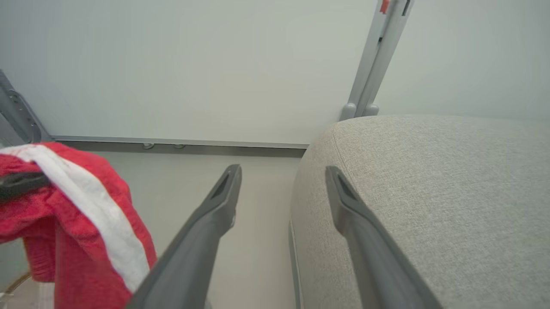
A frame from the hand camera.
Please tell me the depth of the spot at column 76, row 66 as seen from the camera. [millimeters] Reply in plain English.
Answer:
The spot at column 76, row 66 lies at roughly 521 millimeters from the camera.
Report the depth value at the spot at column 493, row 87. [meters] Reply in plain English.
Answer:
Looking through the camera, the spot at column 493, row 87 is about 0.588 meters away.
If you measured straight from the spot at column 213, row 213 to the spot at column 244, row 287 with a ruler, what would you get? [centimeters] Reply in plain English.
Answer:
The direct distance between the spot at column 213, row 213 and the spot at column 244, row 287 works out to 45.4 centimeters.
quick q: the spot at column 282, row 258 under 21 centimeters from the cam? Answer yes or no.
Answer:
no
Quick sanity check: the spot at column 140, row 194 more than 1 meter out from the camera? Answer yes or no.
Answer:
no
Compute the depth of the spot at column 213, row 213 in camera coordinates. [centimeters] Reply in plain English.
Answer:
The depth of the spot at column 213, row 213 is 7.9 centimeters.
